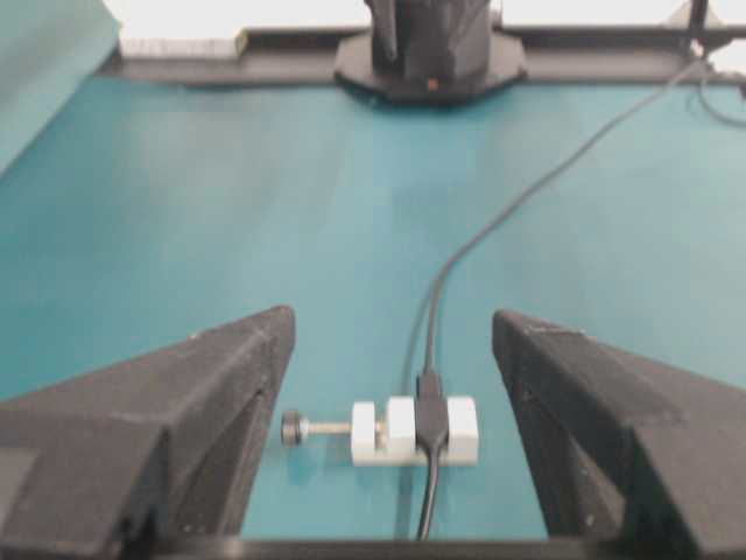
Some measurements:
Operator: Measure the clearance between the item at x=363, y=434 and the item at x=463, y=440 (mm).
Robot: About 35 mm
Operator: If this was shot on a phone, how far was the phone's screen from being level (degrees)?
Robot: About 54 deg
